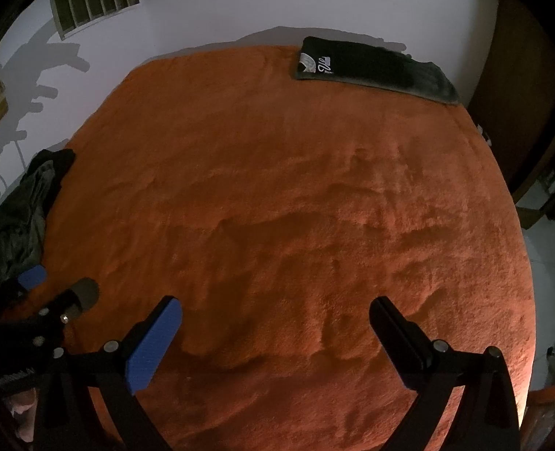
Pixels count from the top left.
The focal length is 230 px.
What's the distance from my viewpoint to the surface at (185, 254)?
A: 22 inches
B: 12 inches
B
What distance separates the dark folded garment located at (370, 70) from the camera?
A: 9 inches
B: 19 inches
B
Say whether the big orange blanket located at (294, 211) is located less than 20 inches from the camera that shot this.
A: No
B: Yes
B
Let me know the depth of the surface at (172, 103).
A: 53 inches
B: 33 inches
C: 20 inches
C
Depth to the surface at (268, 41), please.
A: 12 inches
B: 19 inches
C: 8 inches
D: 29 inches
D
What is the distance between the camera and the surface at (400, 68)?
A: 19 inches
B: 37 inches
A
